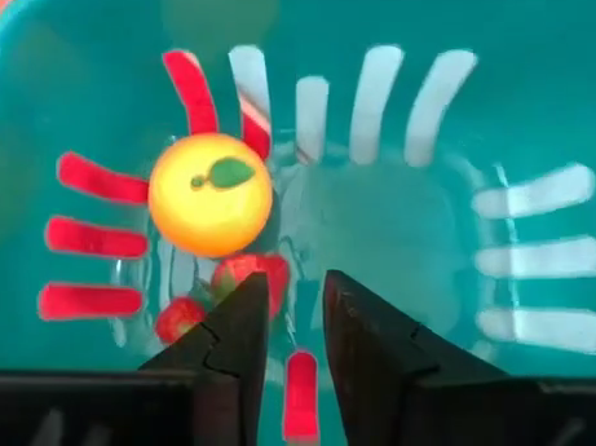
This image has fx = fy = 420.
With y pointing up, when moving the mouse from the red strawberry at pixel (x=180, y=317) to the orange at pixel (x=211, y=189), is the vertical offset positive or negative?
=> positive
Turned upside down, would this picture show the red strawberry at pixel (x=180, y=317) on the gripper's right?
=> yes
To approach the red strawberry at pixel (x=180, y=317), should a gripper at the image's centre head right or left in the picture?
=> left
